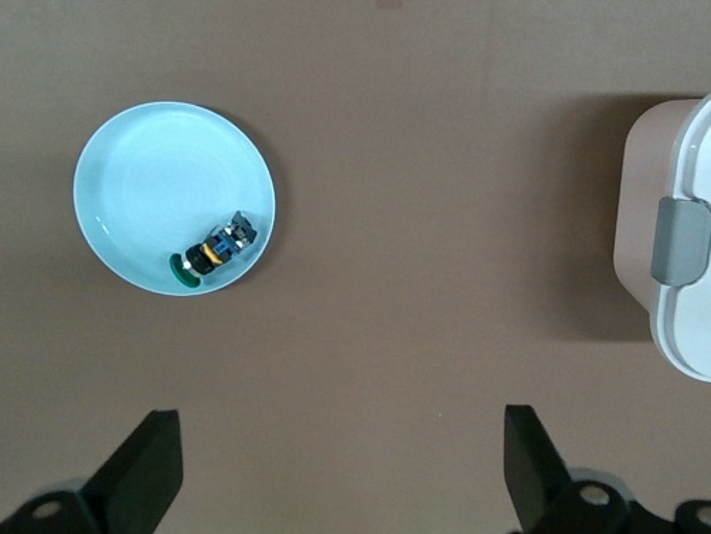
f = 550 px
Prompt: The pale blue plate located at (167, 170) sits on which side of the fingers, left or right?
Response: Left.

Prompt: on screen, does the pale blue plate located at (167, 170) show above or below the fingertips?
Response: Above.

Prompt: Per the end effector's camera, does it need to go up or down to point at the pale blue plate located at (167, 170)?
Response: Up.

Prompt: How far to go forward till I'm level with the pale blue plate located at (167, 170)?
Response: 0.362m.

